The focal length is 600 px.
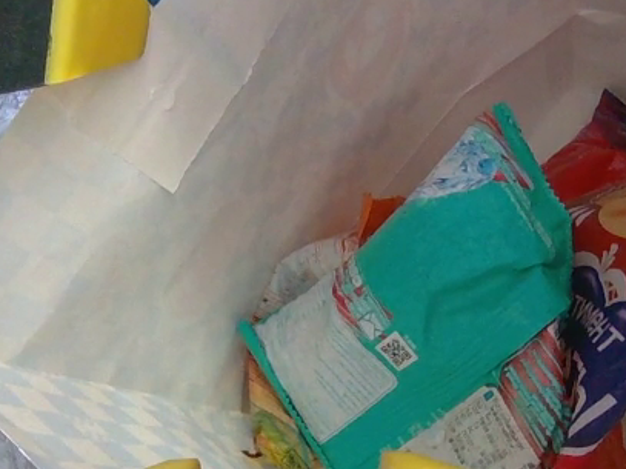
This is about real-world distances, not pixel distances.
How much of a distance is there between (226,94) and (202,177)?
0.03 meters

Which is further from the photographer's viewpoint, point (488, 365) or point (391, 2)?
point (391, 2)

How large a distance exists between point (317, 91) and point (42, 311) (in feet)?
0.43

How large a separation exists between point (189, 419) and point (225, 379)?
0.03 metres

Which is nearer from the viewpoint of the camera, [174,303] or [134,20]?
[134,20]

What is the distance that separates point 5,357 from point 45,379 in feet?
0.05

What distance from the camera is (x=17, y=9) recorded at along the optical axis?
0.12 metres

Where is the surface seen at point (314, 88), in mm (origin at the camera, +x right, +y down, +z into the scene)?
(0, -56, 235)

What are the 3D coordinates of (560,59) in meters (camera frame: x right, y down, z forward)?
(0.138, -0.098, 0.344)

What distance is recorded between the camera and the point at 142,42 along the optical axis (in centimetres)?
15.6

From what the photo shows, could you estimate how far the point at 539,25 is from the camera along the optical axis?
31.5 cm

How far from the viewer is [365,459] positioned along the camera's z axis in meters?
0.23

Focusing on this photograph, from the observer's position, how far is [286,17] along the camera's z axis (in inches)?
7.94

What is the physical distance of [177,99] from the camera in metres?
0.17

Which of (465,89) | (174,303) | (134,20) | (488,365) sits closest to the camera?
(134,20)

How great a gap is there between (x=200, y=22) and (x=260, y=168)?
2.65 inches

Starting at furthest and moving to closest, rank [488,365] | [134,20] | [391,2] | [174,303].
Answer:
[391,2], [174,303], [488,365], [134,20]

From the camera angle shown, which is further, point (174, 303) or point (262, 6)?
point (174, 303)

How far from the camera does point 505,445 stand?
19.5cm

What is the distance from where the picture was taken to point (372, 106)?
0.28 m

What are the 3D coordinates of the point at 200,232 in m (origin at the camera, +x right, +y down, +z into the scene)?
(-0.040, 0.000, 0.214)

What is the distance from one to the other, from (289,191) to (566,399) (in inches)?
5.15

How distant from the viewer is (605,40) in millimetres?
329
